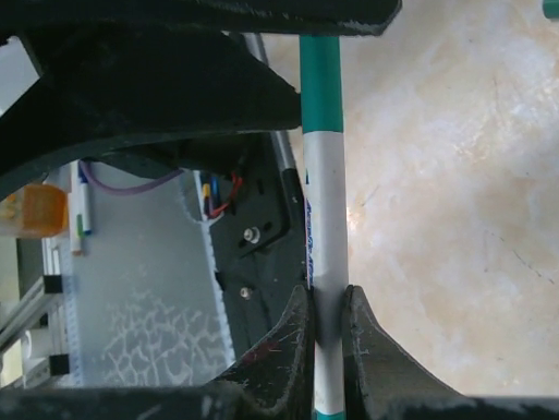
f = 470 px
Pixel (448, 343) and pixel (98, 255): which is further from the camera? Answer: pixel (98, 255)
What's the distance to pixel (495, 37) from the camera position? Answer: roughly 0.255 m
i need the depth for pixel (391, 86) Answer: roughly 0.311 m
